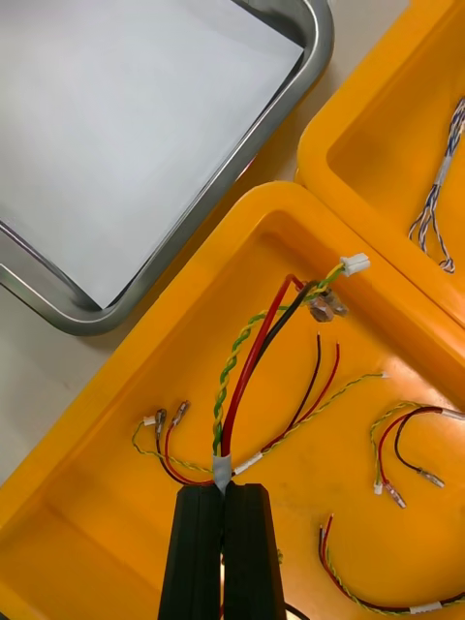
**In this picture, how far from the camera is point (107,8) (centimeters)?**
25.0 cm

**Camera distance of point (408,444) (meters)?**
0.274 m

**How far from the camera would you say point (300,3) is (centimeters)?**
22.1 cm

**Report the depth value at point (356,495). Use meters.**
0.280 m

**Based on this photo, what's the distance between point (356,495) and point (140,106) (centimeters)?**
31.6 cm

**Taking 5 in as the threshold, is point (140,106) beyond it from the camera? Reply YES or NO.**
YES

